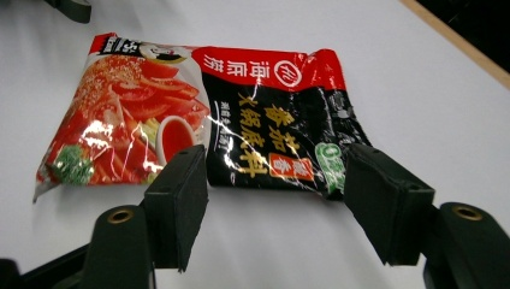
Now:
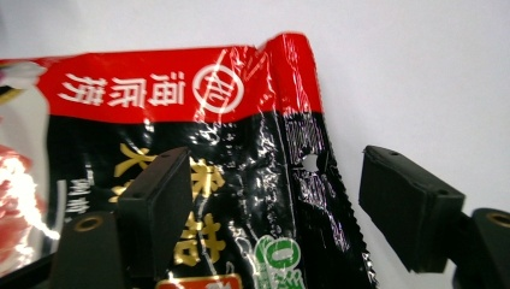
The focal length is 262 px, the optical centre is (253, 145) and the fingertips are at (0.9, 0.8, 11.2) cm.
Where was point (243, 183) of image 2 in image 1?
[305, 121]
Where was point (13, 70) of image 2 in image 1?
[176, 49]
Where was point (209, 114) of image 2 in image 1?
[283, 86]
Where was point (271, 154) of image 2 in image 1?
[320, 108]
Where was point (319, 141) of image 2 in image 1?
[345, 104]
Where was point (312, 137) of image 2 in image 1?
[341, 102]
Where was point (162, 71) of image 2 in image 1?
[256, 60]
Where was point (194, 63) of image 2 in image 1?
[273, 58]
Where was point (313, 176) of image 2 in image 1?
[343, 120]
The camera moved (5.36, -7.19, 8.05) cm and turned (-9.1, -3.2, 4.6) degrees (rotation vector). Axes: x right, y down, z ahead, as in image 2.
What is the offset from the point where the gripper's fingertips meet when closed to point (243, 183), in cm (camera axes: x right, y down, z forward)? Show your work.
Match in image 1: (305, 121)
Lens distortion: small
With the camera's turn undone = (305, 121) rotated by (9.1, 3.2, -4.6) degrees = (318, 73)
Parallax in y = 73 − 183 = -110 px
Pixels from centre = 73 − 145 = -72 px
Depth = (focal length × move down − pixels from centre × move ahead) / parallax = (262 × (-7.19) − (-72) × 8.05) / (-110) = (-1883.78 − (-579.6)) / (-110) = -1304.18 / (-110) = 11.9 cm
Right of the camera = (x − centre x) × depth / focal length = (243 − 253) × 11.9 / 262 = -0.5 cm
Down from the camera = (y − centre y) × depth / focal length = (183 − 145) × 11.9 / 262 = 1.7 cm
Offset = (right, down, depth) − fingertips = (-0.5, 1.7, 11.9) − (0.9, 0.8, 11.2) = (-1.4, 0.9, 0.7) cm
Is that point where the fingertips would close? maybe
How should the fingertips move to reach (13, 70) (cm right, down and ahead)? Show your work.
Match in image 1: (176, 49)
Lens distortion: small
With the camera's turn undone = (176, 49) rotated by (9.1, 3.2, -4.6) degrees = (177, 7)
Parallax in x = 177 − 13 = 164 px
Pixels from centre = 177 − 253 = -76 px
Depth = (focal length × move right − pixels from centre × move ahead) / parallax = (262 × 5.36 − (-76) × 8.05) / 164 = (1404.32 − (-611.8)) / 164 = 2016.12 / 164 = 12.3 cm
Right of the camera = (x − centre x) × depth / focal length = (13 − 253) × 12.3 / 262 = -11.3 cm
Down from the camera = (y − centre y) × depth / focal length = (70 − 145) × 12.3 / 262 = -3.5 cm
Offset = (right, down, depth) − fingertips = (-11.3, -3.5, 12.3) − (0.9, 0.8, 11.2) = (-12.2, -4.3, 1.1) cm
Is that point where the fingertips would close? no
